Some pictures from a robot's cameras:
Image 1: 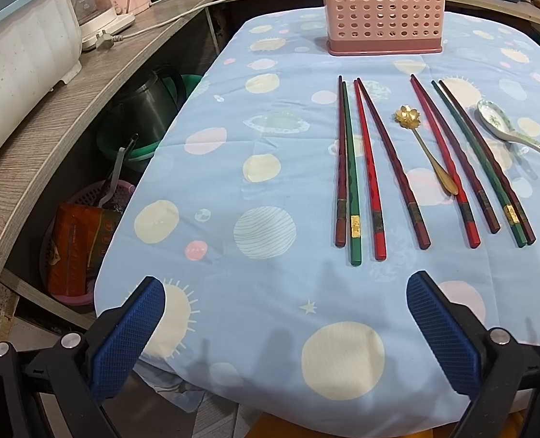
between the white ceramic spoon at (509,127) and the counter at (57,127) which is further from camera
the counter
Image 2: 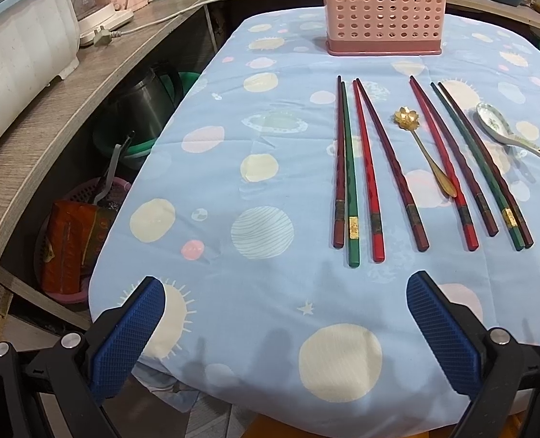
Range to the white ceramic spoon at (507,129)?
244 millimetres
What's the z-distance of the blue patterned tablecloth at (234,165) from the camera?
279 millimetres
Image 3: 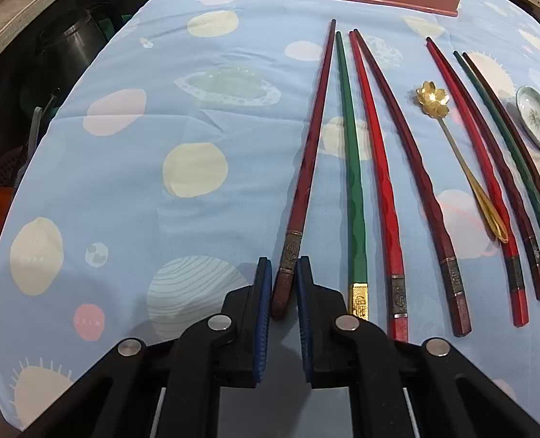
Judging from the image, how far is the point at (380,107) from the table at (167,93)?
142 millimetres
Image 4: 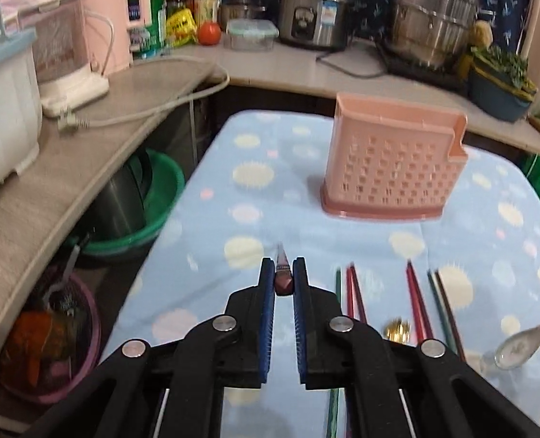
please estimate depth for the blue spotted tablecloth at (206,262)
327 millimetres
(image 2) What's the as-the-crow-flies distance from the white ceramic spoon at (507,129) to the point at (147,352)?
413 millimetres
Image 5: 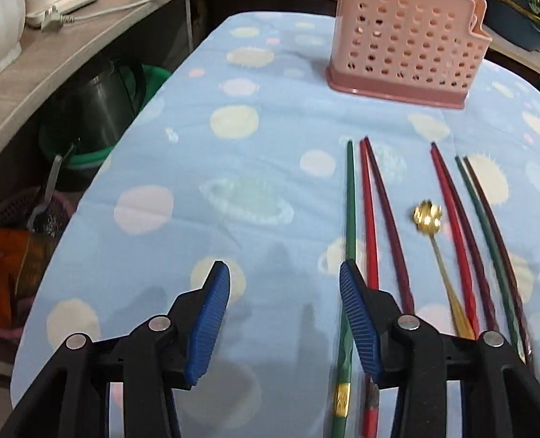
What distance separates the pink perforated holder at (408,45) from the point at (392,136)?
104 millimetres
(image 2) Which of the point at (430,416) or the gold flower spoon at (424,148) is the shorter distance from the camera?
the point at (430,416)
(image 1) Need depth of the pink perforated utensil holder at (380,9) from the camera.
311 millimetres
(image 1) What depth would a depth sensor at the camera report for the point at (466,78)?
302 millimetres
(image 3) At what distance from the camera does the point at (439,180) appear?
150 millimetres
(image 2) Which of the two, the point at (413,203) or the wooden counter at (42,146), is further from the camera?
the wooden counter at (42,146)
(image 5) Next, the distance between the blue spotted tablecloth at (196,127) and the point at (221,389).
219 millimetres
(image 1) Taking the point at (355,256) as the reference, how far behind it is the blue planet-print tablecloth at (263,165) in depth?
71 millimetres
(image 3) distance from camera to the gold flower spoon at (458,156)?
157 millimetres
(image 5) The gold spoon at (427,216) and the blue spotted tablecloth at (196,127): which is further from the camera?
the blue spotted tablecloth
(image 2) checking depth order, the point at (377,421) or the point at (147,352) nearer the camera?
the point at (377,421)
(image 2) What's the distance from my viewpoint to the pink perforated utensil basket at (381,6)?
309 millimetres
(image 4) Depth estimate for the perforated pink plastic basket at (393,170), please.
331 millimetres
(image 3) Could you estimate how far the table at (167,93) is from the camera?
177 millimetres
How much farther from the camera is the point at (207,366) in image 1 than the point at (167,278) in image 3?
55 millimetres
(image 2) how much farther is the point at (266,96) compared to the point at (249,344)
153 millimetres
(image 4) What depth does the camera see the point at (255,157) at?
473 millimetres
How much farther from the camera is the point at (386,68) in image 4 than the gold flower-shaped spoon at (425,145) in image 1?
490 millimetres
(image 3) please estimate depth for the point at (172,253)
134 millimetres
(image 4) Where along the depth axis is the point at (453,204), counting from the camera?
410 millimetres
